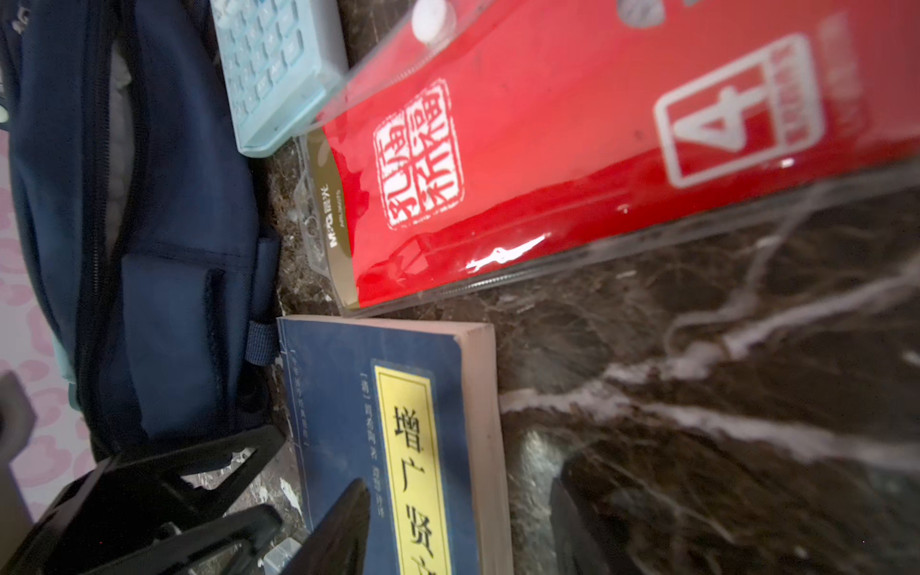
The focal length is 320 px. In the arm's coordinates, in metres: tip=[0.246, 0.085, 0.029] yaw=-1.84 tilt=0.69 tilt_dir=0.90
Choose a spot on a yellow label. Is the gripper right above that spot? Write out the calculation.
Yellow label: pixel (404, 390)
Going straight down, the gripper lands at: (466, 458)
Offset right in the picture ≈ -0.027 m
Offset up in the picture ≈ 0.013 m
Picture right, in the arm's axes = (cos(yaw), sin(yaw)) = (cos(-1.84), sin(-1.84)) = (-0.266, -0.964)
Picture up, in the arm's axes = (-sin(yaw), cos(yaw)) = (0.964, -0.266)
Move = offset right × picture right + offset up × picture up = -0.027 × (-0.266, -0.964) + 0.013 × (0.964, -0.266) = (0.020, 0.023) m
New position = tip + move = (0.246, 0.085) + (0.020, 0.023) = (0.266, 0.108) m
Distance to move = √(0.020² + 0.023²) = 0.030 m
Lined up (within 0.02 m)? 0.030 ≥ 0.02, so no
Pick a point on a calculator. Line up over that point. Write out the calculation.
Calculator: pixel (279, 39)
Going straight down, the gripper lands at: (466, 458)
Offset right in the picture ≈ -0.093 m
Offset up in the picture ≈ 0.133 m
Picture right, in the arm's axes = (cos(yaw), sin(yaw)) = (cos(-1.84), sin(-1.84)) = (-0.266, -0.964)
Picture up, in the arm's axes = (-sin(yaw), cos(yaw)) = (0.964, -0.266)
Move = offset right × picture right + offset up × picture up = -0.093 × (-0.266, -0.964) + 0.133 × (0.964, -0.266) = (0.153, 0.054) m
New position = tip + move = (0.246, 0.085) + (0.153, 0.054) = (0.399, 0.139) m
Distance to move = √(0.153² + 0.054²) = 0.162 m
Lined up before moving (within 0.02 m)? 0.162 ≥ 0.02, so no
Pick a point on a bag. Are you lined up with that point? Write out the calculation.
Bag: pixel (155, 292)
Going straight down, the gripper lands at: (466, 458)
Offset right in the picture ≈ -0.158 m
Offset up in the picture ≈ 0.035 m
Picture right, in the arm's axes = (cos(yaw), sin(yaw)) = (cos(-1.84), sin(-1.84)) = (-0.266, -0.964)
Picture up, in the arm's axes = (-sin(yaw), cos(yaw)) = (0.964, -0.266)
Move = offset right × picture right + offset up × picture up = -0.158 × (-0.266, -0.964) + 0.035 × (0.964, -0.266) = (0.076, 0.143) m
New position = tip + move = (0.246, 0.085) + (0.076, 0.143) = (0.322, 0.228) m
Distance to move = √(0.076² + 0.143²) = 0.162 m
Lined up (within 0.02 m)? 0.162 ≥ 0.02, so no
